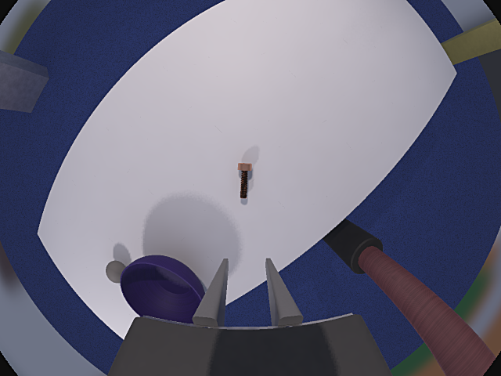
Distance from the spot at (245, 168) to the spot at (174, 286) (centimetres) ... 29.1
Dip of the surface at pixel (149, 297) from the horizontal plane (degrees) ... 58
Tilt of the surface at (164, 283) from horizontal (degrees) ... 1
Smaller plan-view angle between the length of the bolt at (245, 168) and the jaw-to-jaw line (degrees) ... 87
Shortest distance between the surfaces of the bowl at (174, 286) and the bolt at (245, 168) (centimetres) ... 15.3
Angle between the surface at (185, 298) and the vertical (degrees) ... 48
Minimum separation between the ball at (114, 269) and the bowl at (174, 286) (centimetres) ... 3.3
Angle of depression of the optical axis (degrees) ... 82
